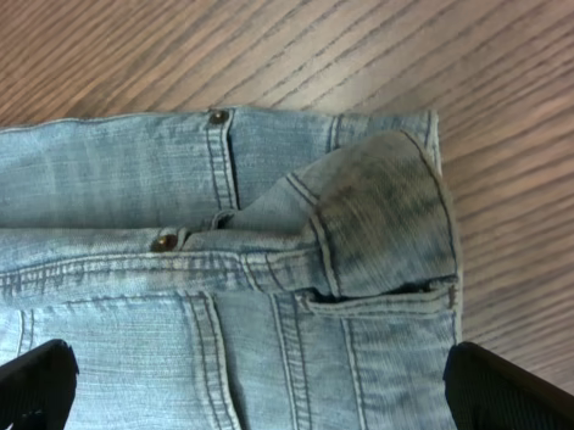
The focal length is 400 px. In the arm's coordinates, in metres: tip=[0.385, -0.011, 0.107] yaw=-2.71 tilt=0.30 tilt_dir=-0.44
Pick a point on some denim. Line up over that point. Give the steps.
Denim: pixel (272, 330)
Spot straight below the gripper: (294, 267)
Gap right in the image ≈ -0.013 m
Gap up in the image ≈ -0.039 m
Image right, in the arm's axes = (cos(yaw), sin(yaw)) = (cos(-2.71), sin(-2.71)) = (-0.908, -0.418)
Image up, in the arm's axes = (-sin(yaw), cos(yaw)) = (0.418, -0.908)
Move = gap right × image right + gap up × image up = -0.013 × (-0.908, -0.418) + (-0.039) × (0.418, -0.908) = (-0.004, 0.041) m
Target = tip + move = (0.385, -0.011) + (-0.004, 0.041) = (0.381, 0.030) m
Distance to move = √((-0.004)² + 0.041²) = 0.041 m
Lined up to begin with (within 0.02 m)? 0.041 ≥ 0.02, so no
